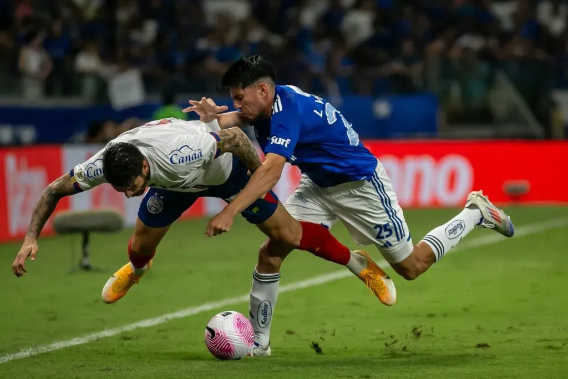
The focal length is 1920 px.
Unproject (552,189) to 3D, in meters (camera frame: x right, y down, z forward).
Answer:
(5.38, 0.00, 38.34)

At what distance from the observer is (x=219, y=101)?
38312mm

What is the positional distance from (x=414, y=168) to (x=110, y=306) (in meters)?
19.6

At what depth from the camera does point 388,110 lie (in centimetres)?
3956

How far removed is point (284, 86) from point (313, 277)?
8.85 meters

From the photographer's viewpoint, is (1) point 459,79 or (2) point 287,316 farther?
(1) point 459,79

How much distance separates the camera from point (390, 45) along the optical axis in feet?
144

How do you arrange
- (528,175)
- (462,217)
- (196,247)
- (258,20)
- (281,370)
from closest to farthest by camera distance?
(281,370), (462,217), (196,247), (528,175), (258,20)

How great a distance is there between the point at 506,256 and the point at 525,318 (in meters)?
8.94

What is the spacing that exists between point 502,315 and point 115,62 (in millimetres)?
24154

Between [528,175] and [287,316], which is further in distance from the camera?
[528,175]

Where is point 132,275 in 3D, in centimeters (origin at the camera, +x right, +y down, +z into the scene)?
(-121, 69, 1534)

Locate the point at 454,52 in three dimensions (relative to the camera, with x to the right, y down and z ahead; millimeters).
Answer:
(3905, -3137, 43875)

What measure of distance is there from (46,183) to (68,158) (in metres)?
1.30

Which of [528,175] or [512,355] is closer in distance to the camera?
[512,355]

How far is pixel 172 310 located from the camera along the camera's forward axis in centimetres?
1827

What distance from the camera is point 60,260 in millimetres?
25844

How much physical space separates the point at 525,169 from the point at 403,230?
23.9 meters

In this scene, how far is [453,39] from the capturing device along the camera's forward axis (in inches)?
1777

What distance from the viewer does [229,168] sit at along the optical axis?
1385cm

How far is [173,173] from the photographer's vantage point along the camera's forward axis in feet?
41.2

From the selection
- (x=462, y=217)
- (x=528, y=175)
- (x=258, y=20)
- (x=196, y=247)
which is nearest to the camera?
(x=462, y=217)

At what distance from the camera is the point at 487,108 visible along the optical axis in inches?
1644
